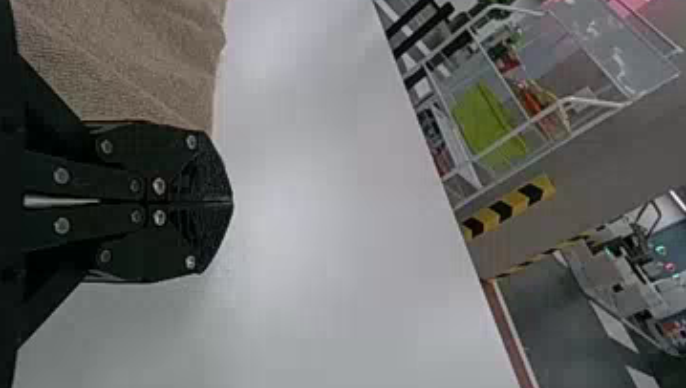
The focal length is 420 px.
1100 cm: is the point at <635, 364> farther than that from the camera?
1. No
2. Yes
1
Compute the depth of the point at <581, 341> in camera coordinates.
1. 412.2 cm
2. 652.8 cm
1
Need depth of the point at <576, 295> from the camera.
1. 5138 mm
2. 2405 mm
1
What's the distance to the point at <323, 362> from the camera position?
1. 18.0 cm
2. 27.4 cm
2
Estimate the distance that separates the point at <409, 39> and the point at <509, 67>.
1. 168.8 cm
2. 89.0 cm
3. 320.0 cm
2
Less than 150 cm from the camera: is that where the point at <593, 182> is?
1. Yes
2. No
2
